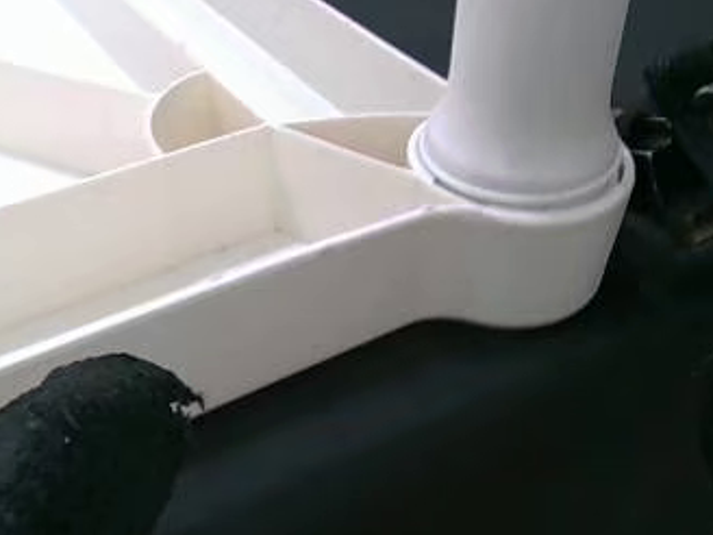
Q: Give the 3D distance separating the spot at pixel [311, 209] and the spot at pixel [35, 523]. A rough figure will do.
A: 21 centimetres
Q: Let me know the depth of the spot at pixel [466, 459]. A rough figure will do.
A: 23 centimetres
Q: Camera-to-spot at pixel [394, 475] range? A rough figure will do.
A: 22 centimetres
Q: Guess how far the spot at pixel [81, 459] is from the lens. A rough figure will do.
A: 8 centimetres
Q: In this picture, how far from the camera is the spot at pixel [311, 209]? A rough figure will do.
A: 27 centimetres
